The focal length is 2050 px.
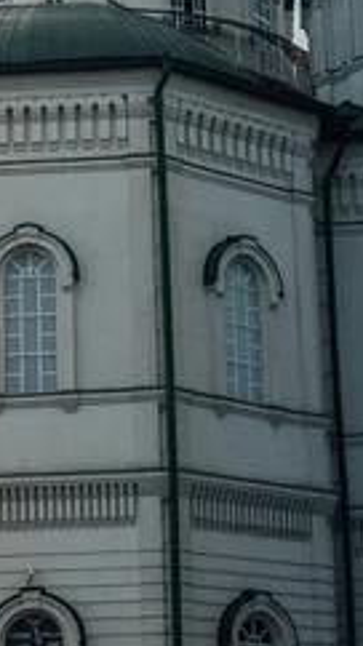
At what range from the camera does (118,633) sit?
2619 centimetres

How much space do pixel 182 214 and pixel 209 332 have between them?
162cm

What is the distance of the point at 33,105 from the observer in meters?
27.5

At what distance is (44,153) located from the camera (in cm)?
2746

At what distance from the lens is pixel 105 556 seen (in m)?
26.5

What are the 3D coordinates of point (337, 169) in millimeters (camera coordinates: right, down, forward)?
(2429, -2385, 31938)

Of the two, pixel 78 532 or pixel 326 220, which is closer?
pixel 78 532

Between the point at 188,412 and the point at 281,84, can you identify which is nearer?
the point at 188,412

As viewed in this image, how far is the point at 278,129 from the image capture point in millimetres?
29500

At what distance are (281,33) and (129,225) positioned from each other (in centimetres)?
997

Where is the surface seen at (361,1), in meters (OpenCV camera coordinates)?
(3.25, -5.79, 36.83)

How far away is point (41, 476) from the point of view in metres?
26.6

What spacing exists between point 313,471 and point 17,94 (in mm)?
6670

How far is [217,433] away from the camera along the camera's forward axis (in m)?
27.4

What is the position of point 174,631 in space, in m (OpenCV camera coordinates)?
(-0.09, 3.86, 26.16)

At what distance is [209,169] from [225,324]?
84.1 inches

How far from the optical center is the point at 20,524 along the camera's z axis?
26.6 m

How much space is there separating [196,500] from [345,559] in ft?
15.0

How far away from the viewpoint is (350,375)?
31.3 m

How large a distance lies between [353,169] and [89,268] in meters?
6.36
